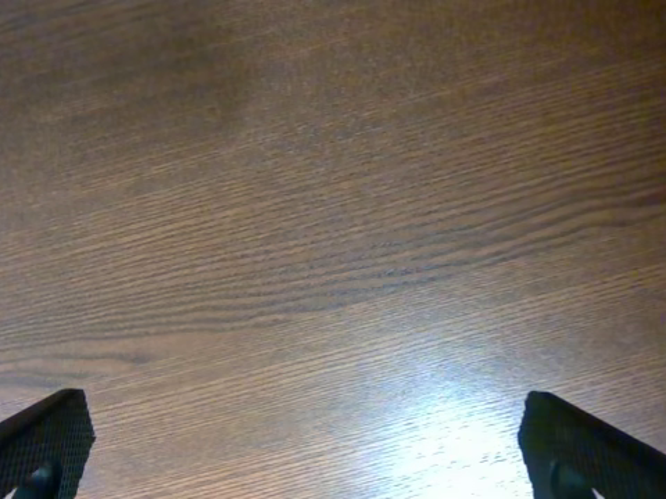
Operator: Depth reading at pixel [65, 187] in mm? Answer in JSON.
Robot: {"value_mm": 226}
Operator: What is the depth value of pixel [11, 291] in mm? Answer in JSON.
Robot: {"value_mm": 227}
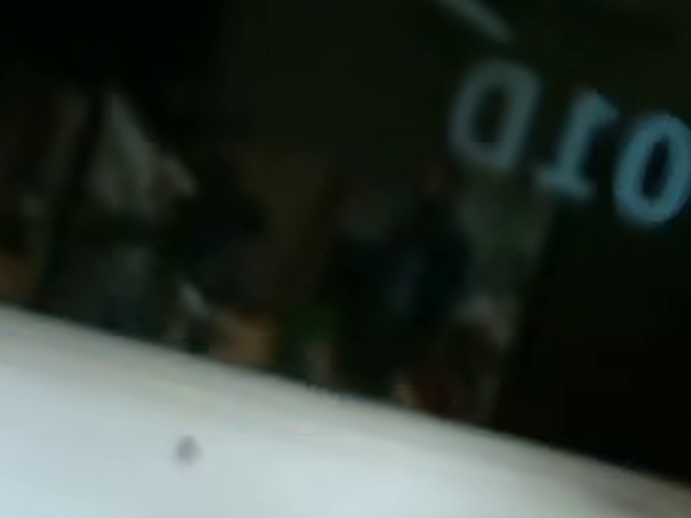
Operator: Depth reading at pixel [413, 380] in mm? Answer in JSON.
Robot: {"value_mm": 820}
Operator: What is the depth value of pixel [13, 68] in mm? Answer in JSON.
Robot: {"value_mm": 754}
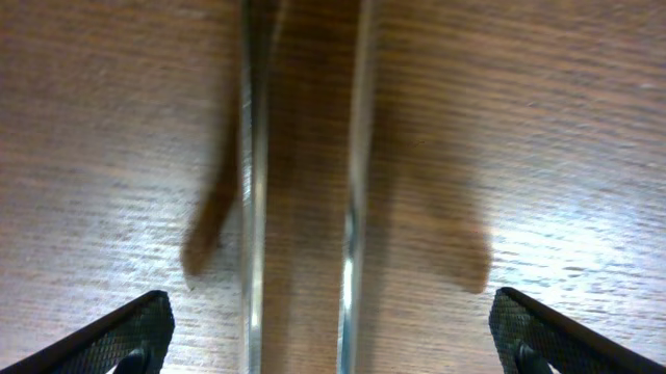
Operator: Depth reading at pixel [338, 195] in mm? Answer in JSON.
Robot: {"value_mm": 89}
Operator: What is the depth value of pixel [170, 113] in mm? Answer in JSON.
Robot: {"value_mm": 81}
